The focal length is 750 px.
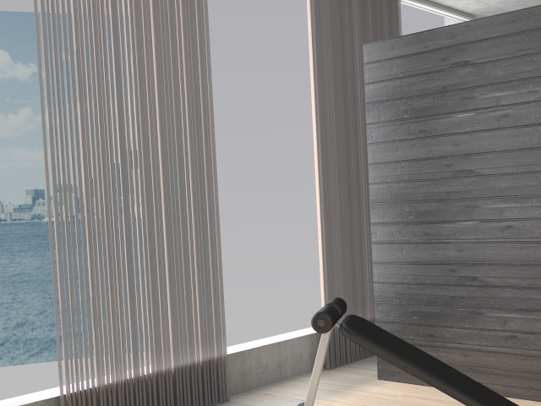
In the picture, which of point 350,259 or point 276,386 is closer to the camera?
point 276,386

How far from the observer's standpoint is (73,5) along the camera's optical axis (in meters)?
3.84

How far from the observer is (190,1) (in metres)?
4.37

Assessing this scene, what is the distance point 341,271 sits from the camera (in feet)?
17.3

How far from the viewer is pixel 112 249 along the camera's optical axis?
3.92 meters

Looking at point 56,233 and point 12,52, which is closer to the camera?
point 56,233

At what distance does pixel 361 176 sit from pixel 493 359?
1794mm

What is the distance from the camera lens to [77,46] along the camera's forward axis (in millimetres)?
3828

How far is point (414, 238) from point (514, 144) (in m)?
0.85

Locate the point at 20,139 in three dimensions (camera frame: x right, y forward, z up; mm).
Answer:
(-10385, 32037, 2631)

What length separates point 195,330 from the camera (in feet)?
14.1

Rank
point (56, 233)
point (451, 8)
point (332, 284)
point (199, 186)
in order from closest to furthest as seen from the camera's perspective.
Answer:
1. point (56, 233)
2. point (199, 186)
3. point (332, 284)
4. point (451, 8)

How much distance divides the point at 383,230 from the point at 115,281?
1728 millimetres

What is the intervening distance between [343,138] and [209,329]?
5.86 ft

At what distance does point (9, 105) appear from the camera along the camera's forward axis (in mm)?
31962

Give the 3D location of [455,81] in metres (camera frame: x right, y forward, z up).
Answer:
(1.07, 4.33, 0.70)

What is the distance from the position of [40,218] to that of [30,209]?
58 cm

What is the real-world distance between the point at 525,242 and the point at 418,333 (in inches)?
35.7

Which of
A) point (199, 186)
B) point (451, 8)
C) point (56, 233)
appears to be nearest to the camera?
point (56, 233)

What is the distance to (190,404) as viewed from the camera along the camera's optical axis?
4.23 m

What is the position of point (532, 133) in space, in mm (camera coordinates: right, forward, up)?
(1419, 4013, 377)

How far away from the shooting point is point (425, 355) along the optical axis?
9.65 ft

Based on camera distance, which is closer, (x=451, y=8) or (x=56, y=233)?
(x=56, y=233)
